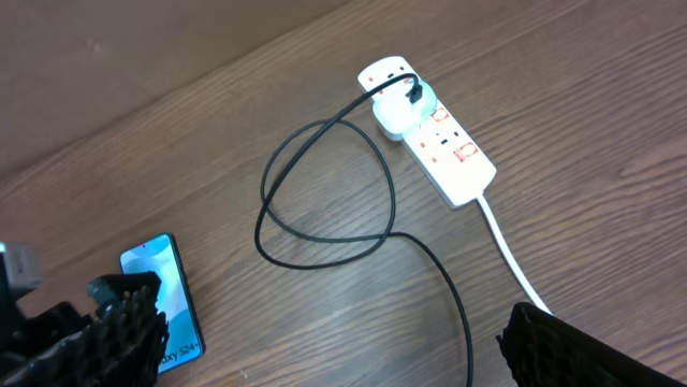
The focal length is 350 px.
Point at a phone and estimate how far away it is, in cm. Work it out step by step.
Position in the image: (154, 256)
Opposite edges: (144, 242), (185, 361)
Size in the image = √((185 − 144)² + (361 − 242)²) = 126 px
Real size ≈ 15.5 cm
Distance from the camera = focal length × real size ÷ size in the image = 350 × 15.5 ÷ 126 = 43.1 cm
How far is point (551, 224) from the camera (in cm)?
38.8
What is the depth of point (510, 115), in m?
0.424
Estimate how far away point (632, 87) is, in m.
0.411
